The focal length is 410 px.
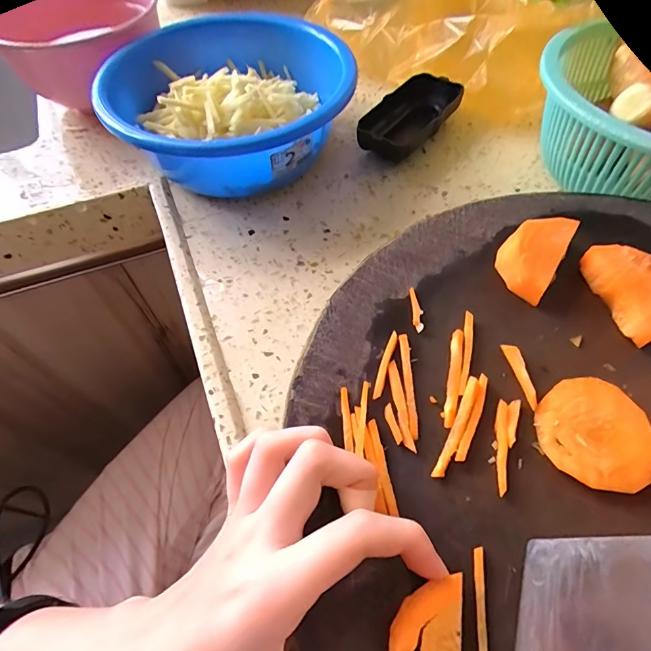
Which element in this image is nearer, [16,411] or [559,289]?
[559,289]

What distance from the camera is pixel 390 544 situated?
138 mm

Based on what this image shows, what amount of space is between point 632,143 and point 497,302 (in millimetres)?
126

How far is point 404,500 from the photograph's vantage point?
0.550 ft

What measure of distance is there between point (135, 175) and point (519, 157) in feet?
1.107

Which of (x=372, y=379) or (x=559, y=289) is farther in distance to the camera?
(x=559, y=289)

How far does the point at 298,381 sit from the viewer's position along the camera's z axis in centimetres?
19.9

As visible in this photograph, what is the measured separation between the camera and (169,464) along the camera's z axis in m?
0.455

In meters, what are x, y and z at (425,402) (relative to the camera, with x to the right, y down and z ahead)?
(0.046, 0.036, 0.190)

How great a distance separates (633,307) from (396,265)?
0.120 metres

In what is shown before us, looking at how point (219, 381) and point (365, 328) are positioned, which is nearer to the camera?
point (365, 328)

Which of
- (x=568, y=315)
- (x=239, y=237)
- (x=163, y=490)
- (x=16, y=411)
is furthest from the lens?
(x=16, y=411)

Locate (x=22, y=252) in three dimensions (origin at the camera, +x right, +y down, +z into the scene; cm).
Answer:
(-26.0, -6.2, 34.7)

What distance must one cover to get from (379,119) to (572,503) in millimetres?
327

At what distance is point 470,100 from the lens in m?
0.382

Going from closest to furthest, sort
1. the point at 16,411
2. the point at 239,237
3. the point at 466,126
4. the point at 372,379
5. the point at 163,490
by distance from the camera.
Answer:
the point at 372,379
the point at 239,237
the point at 466,126
the point at 163,490
the point at 16,411

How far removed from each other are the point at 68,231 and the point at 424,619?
37.3 cm

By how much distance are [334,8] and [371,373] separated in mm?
387

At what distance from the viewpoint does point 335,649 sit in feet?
0.465

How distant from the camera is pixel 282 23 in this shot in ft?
1.140

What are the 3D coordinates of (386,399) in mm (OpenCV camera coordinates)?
(29, 35, 191)

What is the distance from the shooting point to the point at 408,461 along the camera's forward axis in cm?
17.6

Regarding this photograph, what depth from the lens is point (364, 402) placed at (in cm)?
18.8
